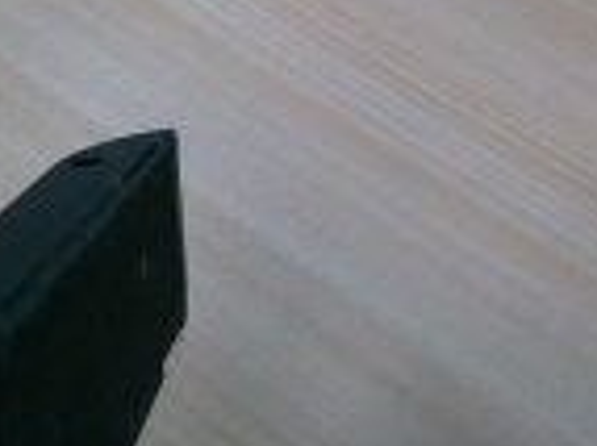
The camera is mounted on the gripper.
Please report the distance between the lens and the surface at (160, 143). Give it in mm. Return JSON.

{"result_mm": 96}

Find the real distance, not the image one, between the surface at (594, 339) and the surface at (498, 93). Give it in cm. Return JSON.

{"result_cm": 5.0}

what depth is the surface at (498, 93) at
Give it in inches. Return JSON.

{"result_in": 6.6}

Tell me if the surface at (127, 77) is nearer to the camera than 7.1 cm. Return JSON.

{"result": false}

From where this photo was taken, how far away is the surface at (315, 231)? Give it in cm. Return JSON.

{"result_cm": 15.2}

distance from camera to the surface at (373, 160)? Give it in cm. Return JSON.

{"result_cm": 15.9}

